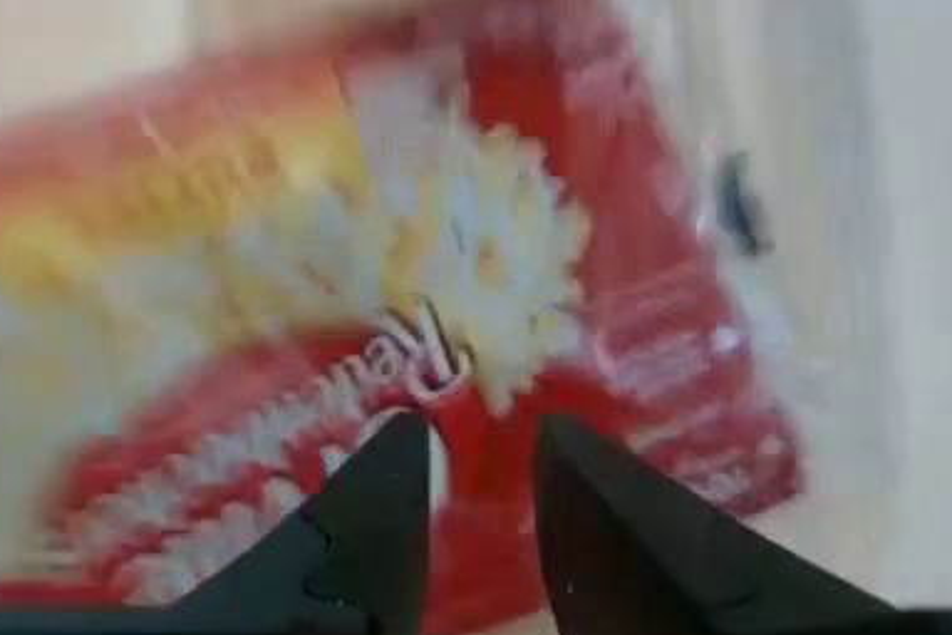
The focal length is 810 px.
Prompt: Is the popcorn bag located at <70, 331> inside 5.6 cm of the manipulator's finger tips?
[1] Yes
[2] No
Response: [2]

